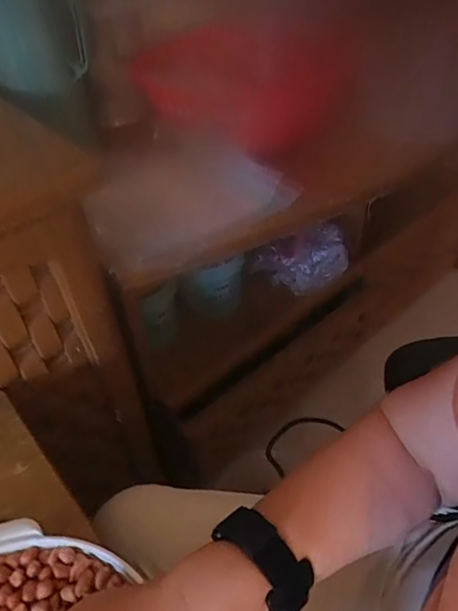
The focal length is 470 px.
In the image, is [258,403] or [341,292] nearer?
[258,403]

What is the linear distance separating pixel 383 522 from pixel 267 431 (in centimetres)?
59.1

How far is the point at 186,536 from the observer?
424 millimetres

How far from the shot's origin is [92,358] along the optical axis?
56.4 centimetres

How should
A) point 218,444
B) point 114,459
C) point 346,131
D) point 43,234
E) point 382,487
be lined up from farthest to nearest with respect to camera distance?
1. point 218,444
2. point 114,459
3. point 346,131
4. point 43,234
5. point 382,487

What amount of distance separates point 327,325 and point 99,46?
25.39 inches

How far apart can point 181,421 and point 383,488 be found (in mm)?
486

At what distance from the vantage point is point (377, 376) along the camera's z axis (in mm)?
1070

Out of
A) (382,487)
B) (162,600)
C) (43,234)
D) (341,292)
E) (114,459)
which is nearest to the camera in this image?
(162,600)

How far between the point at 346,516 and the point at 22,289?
1.164ft

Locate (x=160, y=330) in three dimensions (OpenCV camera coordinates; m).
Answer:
(-0.112, 0.041, 0.765)

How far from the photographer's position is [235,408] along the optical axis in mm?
828

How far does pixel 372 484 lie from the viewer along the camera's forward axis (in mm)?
303

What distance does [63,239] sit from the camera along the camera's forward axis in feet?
1.51

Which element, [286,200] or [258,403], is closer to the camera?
[286,200]

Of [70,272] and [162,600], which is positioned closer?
[162,600]

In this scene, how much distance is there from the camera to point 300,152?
2.445ft

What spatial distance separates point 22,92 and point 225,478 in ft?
2.23

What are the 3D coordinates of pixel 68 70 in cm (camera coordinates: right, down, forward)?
(-21.4, -31.5, 62.3)

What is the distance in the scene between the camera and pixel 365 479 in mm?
304

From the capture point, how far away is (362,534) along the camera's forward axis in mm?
294

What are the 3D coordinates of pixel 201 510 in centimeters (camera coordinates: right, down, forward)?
(-2.7, 19.6, 44.5)

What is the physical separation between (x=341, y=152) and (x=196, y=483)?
59.8cm
